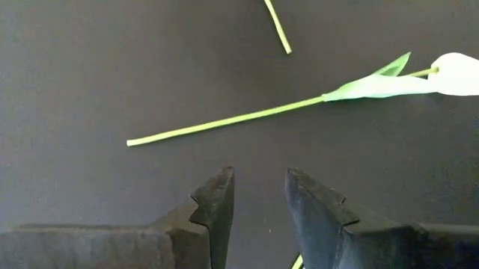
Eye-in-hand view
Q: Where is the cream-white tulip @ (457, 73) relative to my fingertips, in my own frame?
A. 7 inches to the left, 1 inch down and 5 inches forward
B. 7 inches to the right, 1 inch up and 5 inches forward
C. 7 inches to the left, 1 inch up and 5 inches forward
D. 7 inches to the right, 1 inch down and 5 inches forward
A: B.
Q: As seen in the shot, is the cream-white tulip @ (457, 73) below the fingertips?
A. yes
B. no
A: B.
